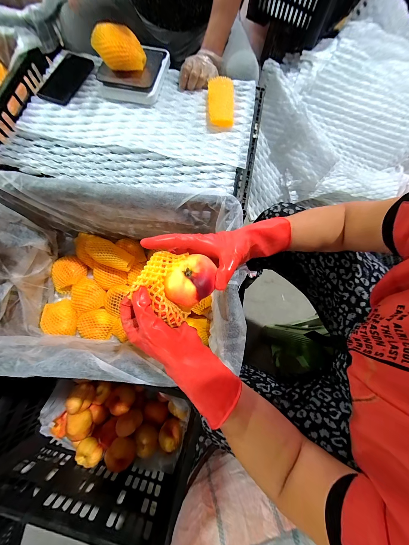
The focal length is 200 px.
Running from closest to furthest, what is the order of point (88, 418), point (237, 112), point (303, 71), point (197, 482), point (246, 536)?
point (246, 536) → point (197, 482) → point (237, 112) → point (88, 418) → point (303, 71)

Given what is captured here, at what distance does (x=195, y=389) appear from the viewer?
0.228 meters

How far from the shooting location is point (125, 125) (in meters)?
0.486

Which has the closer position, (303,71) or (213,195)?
(213,195)

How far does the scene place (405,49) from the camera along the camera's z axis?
29.87 inches

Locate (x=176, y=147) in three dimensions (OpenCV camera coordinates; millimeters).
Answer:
(-68, -301, 473)

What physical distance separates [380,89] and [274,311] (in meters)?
0.962

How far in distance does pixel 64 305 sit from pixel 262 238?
0.539m

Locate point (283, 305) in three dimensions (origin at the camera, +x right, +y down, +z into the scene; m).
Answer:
(0.342, 0.141, 0.854)

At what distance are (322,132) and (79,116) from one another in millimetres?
885

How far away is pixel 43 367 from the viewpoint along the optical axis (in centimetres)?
29.4

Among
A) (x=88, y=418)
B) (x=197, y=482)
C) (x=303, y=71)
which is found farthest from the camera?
(x=303, y=71)

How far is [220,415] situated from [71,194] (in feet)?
1.438

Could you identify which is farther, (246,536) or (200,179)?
(200,179)

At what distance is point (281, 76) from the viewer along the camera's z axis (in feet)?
2.648

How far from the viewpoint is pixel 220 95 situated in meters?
0.478

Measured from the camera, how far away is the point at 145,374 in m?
0.307

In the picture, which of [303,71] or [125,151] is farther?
[303,71]

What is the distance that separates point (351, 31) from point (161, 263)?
117.7 cm

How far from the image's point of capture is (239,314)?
333 millimetres

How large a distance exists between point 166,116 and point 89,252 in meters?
0.398

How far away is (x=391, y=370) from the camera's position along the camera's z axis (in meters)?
0.235

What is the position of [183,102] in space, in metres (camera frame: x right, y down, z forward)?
(-0.053, -0.440, 0.508)
